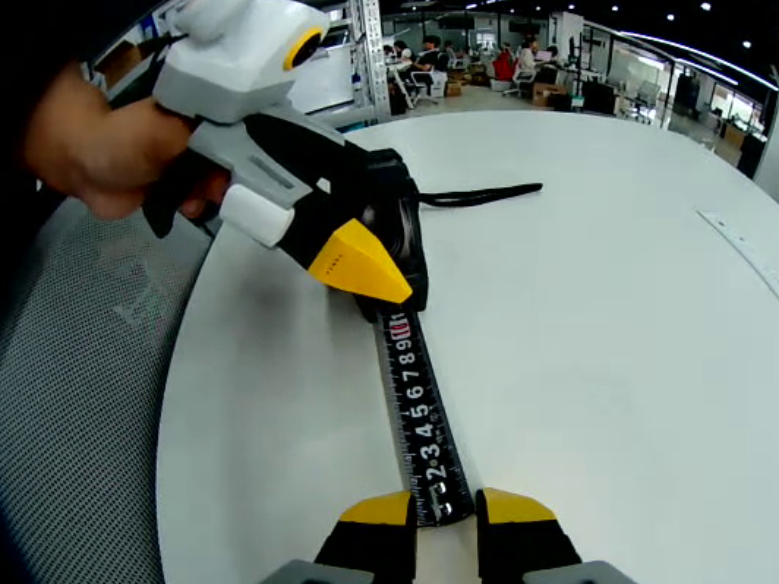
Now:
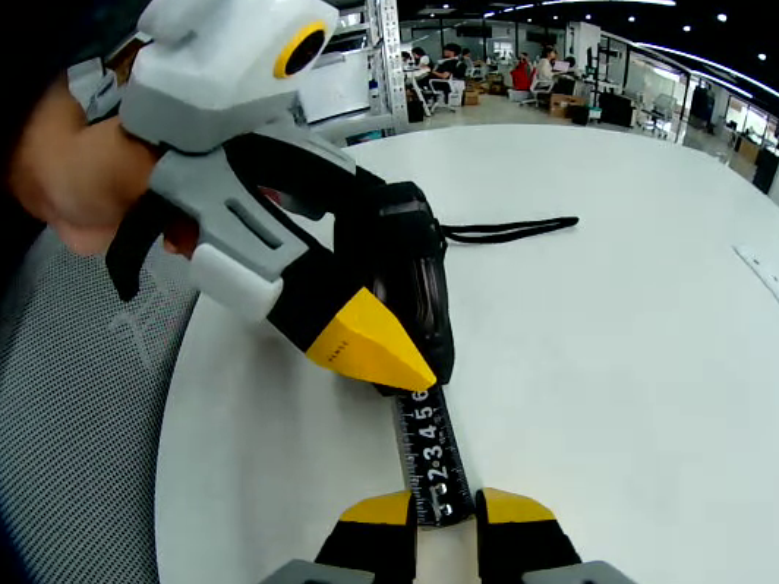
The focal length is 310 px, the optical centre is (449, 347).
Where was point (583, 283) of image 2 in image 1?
[544, 234]
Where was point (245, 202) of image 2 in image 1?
[264, 159]
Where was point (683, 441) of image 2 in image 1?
[640, 357]
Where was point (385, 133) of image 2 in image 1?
[368, 124]
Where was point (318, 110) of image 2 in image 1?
[305, 104]
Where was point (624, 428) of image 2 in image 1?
[581, 342]
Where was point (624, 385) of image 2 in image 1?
[580, 310]
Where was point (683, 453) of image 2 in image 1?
[641, 366]
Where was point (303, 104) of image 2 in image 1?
[292, 99]
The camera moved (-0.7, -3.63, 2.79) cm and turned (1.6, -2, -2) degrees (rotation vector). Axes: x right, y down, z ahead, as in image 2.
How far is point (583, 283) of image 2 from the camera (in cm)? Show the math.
Same point in image 1: (544, 234)
Lens distortion: too large to triangulate
Depth ≈ 19.7 cm
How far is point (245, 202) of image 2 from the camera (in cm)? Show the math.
Same point in image 1: (264, 159)
Lens distortion: too large to triangulate
Depth ≈ 8.2 cm
